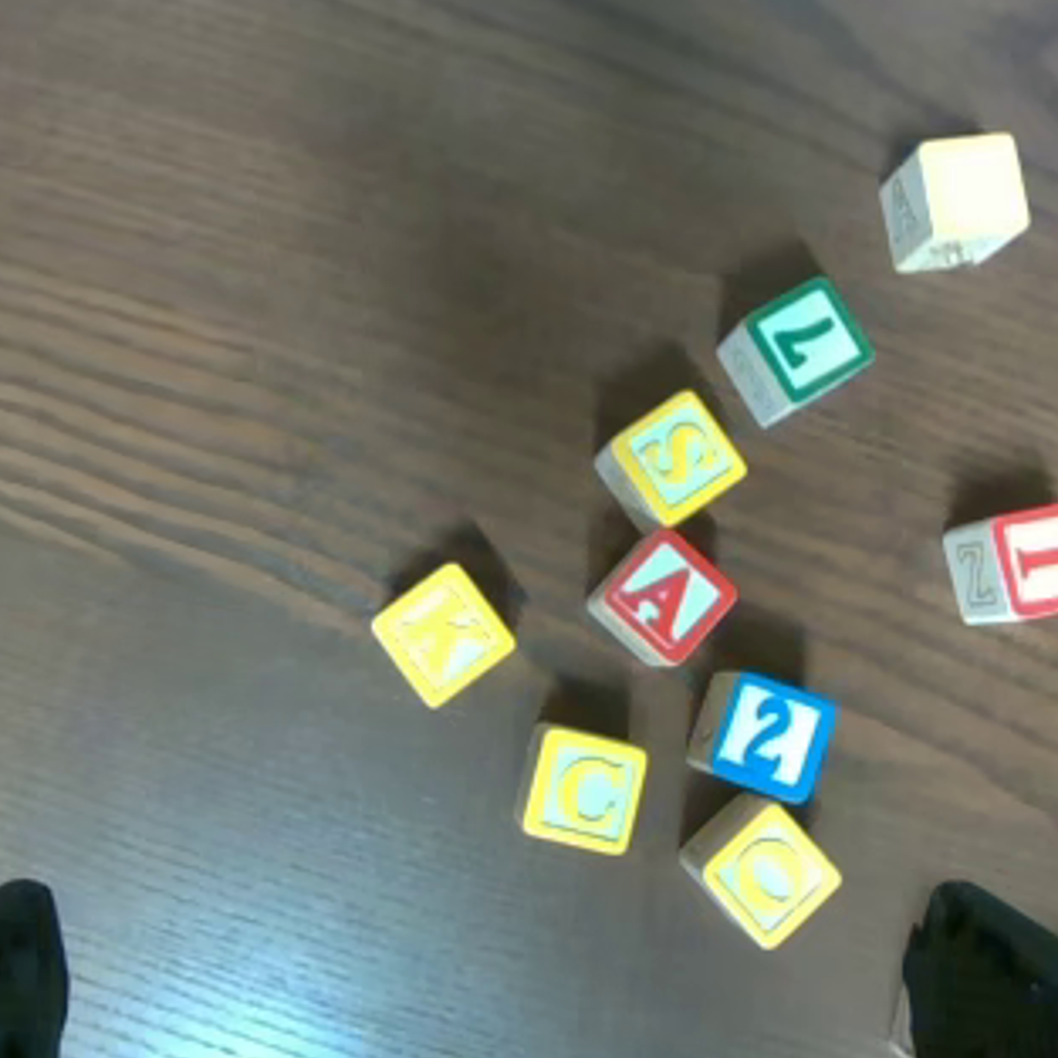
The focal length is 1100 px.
* **estimated width of the yellow cube at (x=444, y=637):** 29 mm
